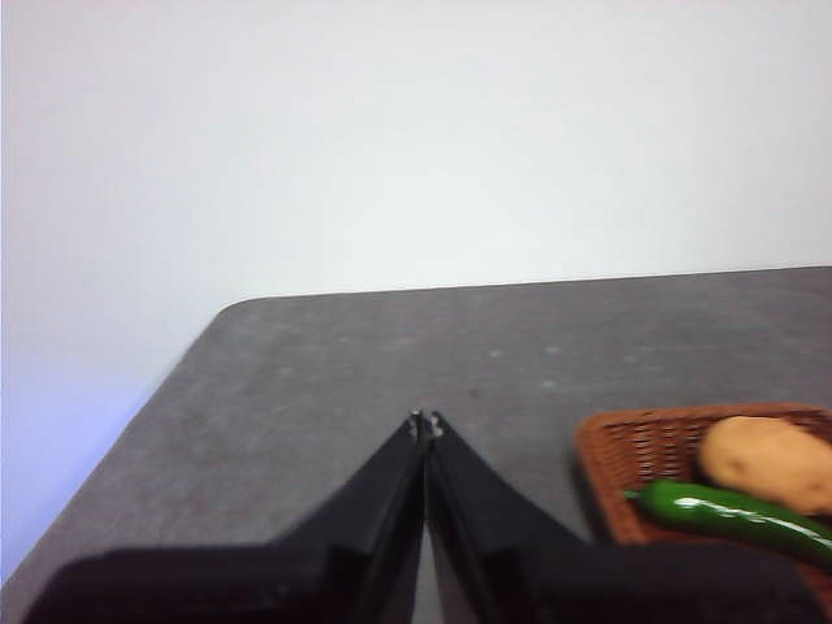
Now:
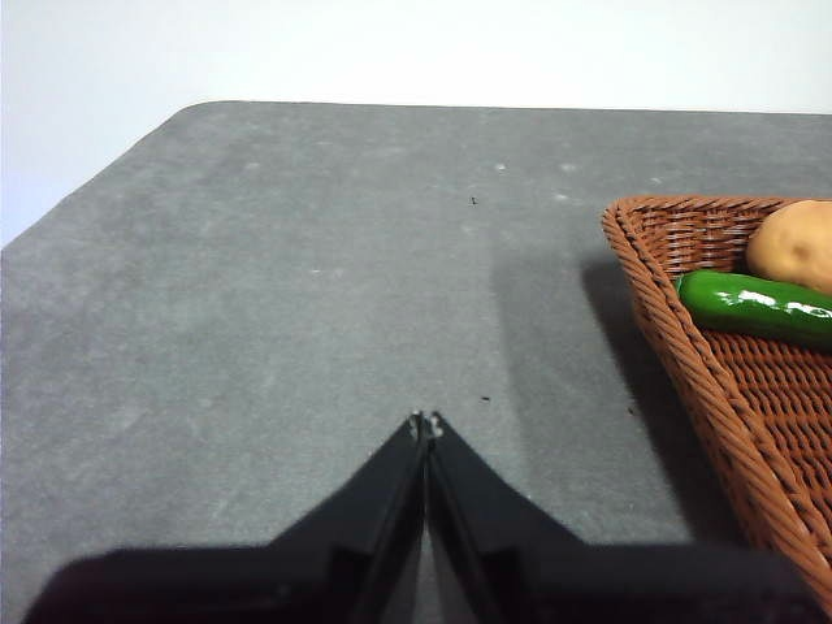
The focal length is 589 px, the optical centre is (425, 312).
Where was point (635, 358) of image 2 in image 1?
hidden
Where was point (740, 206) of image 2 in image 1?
[689, 416]
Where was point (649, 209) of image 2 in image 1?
[615, 425]
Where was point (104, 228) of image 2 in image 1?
[167, 452]
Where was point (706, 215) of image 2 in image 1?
[663, 426]
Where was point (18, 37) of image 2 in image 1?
[80, 263]
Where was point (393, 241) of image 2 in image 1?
hidden
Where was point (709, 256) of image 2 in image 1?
[670, 459]
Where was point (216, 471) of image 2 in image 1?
out of view
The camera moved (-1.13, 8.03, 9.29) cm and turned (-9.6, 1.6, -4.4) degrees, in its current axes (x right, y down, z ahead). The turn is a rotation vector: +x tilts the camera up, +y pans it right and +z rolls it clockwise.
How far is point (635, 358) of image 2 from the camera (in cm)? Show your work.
Same point in image 1: hidden, so can't triangulate
Depth ≈ 33.2 cm
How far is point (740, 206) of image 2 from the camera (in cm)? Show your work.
Same point in image 1: (689, 416)
Lens distortion: small
Corrected for the turn = (689, 416) rotated by (9.6, -1.6, 4.4) degrees = (660, 334)
Disparity in y = 334 - 206 = 128 px
Pixels from centre = 334 - 312 = 22 px
Depth = (focal length × move down - pixels from centre × move ahead) / disparity = (589 × 8.03 - 22 × 9.29) / 128 = (4729.67 - 204.38) / 128 = 4525.29 / 128 = 35.4 cm
